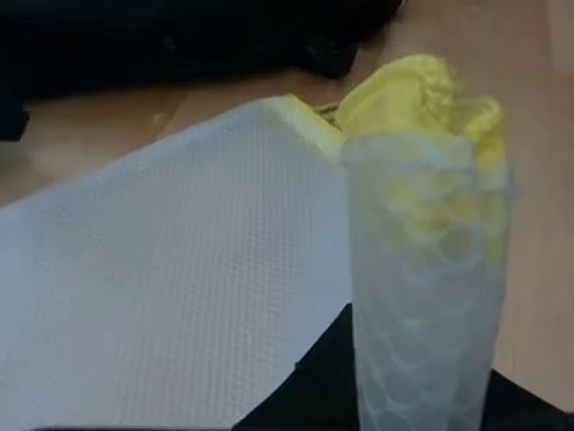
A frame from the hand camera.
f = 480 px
Which is the closer of the two, point (111, 5) or point (496, 30)?
a) point (496, 30)
b) point (111, 5)
-> b) point (111, 5)
How far is point (543, 345) away from point (564, 174)?
a) 8.3 centimetres
b) 12.1 centimetres
-> b) 12.1 centimetres
Now find how far point (111, 5) is from point (90, 151).
a) 20.5 centimetres
b) 10.4 centimetres
-> b) 10.4 centimetres
How much further from the lens than point (543, 345) is point (520, 67)?
a) 4.9 centimetres
b) 8.7 centimetres
c) 15.7 centimetres
d) 28.2 centimetres
-> c) 15.7 centimetres
Distance, point (520, 67) to point (172, 248)?
a) 8.3 centimetres
b) 15.4 centimetres
c) 4.4 centimetres
d) 28.8 centimetres
-> d) 28.8 centimetres
Is the separation between point (564, 174) and the camera under 40 centimetres?
a) No
b) Yes
-> b) Yes
At what distance from the camera does point (90, 151) appear?
a) 65.4 centimetres
b) 33.2 centimetres
-> b) 33.2 centimetres
How far does point (172, 248) lie from the point of view of this shot?
a) 68.5 centimetres
b) 16.3 centimetres
c) 42.4 centimetres
d) 26.2 centimetres
-> d) 26.2 centimetres
